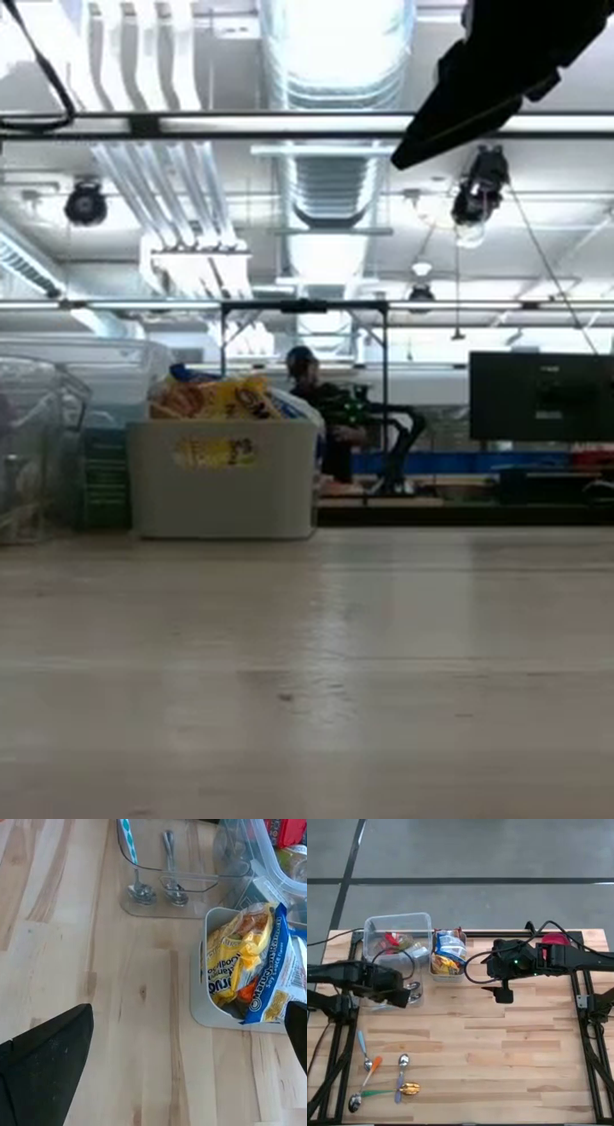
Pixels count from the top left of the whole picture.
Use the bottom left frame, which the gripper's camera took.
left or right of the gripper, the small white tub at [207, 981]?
right

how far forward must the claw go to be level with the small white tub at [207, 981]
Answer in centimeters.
18.9 centimetres

